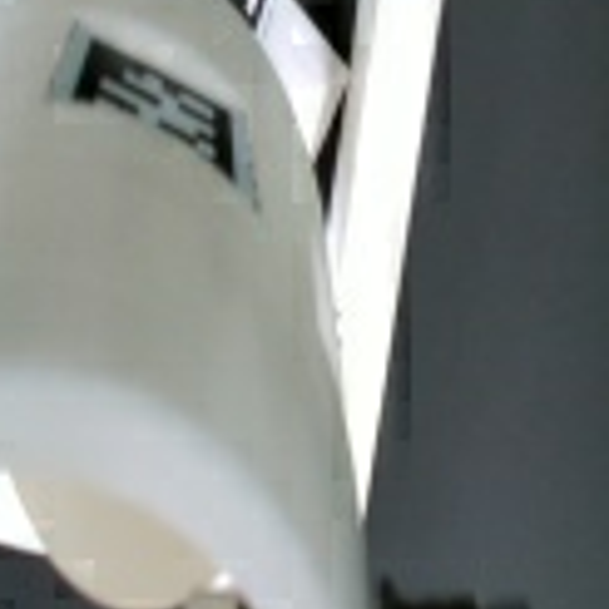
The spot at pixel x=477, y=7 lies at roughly 27.7 cm from the camera.
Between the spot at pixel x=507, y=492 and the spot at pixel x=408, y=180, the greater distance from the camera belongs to the spot at pixel x=507, y=492.
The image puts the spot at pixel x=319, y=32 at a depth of 25.8 cm.
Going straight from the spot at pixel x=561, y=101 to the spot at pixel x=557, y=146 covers 0.9 cm.
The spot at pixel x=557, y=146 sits 28.9 cm from the camera.
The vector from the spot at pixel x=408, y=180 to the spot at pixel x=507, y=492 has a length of 9.9 cm.
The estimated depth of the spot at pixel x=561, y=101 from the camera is 28.6 cm.
